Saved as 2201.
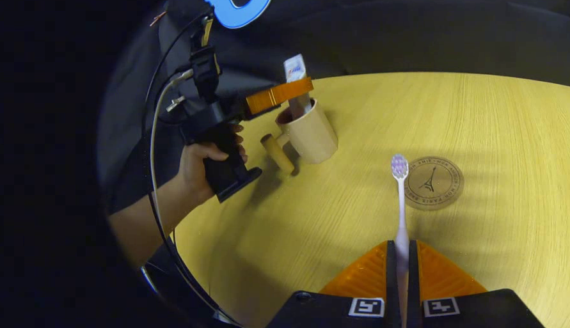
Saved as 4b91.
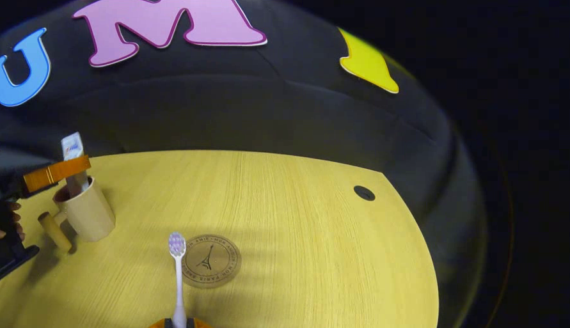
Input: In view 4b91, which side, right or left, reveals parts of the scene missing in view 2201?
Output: right
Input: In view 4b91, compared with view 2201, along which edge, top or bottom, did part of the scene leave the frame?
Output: bottom
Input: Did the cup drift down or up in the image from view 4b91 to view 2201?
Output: up
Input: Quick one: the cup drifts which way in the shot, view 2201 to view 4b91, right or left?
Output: left
